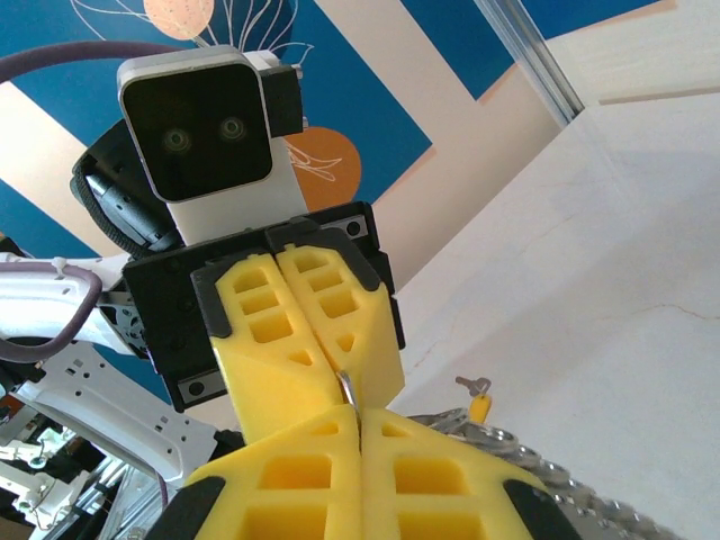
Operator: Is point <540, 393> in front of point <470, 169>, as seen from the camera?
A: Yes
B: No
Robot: A
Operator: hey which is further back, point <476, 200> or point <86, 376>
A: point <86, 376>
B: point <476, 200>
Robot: B
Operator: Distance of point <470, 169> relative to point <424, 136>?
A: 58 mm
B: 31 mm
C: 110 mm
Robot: C
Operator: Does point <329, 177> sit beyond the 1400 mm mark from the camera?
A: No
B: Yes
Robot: A
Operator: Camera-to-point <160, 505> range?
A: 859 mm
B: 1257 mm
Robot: A
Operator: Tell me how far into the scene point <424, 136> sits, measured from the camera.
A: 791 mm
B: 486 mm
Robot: A
